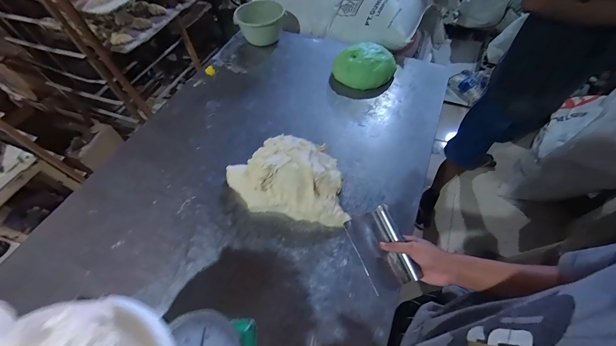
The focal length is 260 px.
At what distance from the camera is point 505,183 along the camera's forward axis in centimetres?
158.3

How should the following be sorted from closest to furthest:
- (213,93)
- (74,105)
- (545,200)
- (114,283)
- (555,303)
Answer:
1. (555,303)
2. (114,283)
3. (213,93)
4. (545,200)
5. (74,105)

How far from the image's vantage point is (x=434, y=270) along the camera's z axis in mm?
466

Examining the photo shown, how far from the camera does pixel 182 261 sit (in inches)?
24.52

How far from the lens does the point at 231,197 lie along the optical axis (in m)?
0.704

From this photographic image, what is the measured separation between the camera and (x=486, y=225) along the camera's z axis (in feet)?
4.998

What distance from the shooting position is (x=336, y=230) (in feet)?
2.169

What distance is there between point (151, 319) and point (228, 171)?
1.420 ft

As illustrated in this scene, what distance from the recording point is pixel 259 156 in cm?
65.3

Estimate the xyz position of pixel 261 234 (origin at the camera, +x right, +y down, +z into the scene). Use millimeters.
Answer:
(-116, 154, 652)

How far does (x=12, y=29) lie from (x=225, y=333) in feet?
6.663

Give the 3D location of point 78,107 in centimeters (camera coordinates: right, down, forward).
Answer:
(-154.0, -44.2, 176.9)

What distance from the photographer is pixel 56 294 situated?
22.96 inches

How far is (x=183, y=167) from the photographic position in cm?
77.2

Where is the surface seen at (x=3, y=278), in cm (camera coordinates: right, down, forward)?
(-70.8, 24.5, 61.3)

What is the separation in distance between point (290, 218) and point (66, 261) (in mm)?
544

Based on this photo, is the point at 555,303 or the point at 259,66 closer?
the point at 555,303

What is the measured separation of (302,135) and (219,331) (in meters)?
0.546

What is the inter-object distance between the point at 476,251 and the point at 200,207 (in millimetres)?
1490

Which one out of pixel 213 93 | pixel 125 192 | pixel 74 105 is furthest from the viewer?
pixel 74 105

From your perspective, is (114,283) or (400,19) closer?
(114,283)

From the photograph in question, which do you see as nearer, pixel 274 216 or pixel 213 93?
pixel 274 216

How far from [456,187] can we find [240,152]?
1.403m
